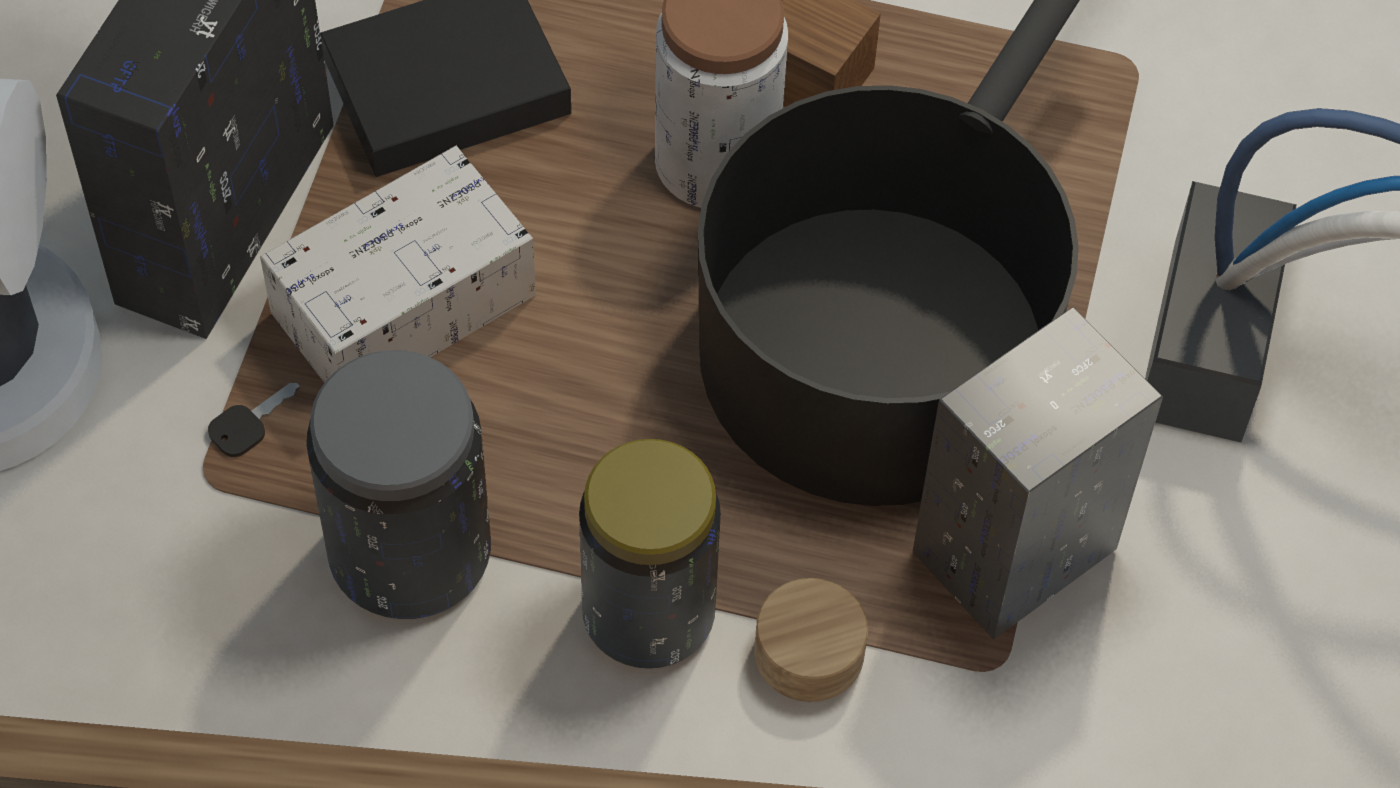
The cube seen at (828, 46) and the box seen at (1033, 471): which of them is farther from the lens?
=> cube
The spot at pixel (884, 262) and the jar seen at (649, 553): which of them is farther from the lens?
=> spot at pixel (884, 262)
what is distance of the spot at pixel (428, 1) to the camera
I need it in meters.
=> 1.74
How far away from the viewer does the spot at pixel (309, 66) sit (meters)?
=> 1.66
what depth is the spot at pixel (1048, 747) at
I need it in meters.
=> 1.54
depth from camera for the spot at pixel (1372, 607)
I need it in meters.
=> 1.58
